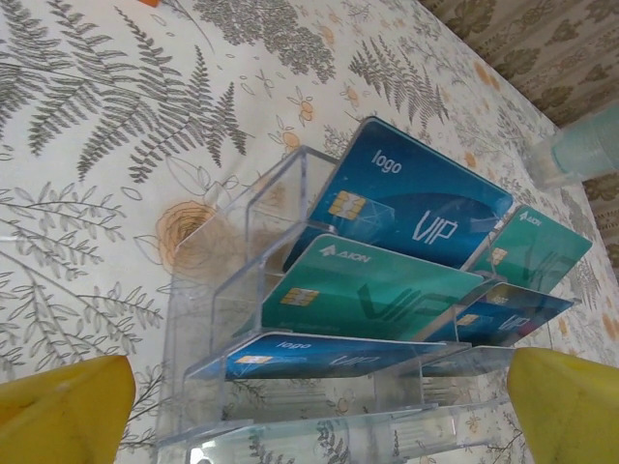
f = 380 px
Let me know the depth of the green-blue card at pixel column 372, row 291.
13.3 cm.
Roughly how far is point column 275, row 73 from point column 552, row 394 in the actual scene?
24.2 cm.
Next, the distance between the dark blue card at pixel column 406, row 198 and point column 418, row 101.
29.6 cm.
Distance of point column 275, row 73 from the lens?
25.8 cm.
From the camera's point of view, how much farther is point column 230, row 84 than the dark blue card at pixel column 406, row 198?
10.2 cm.
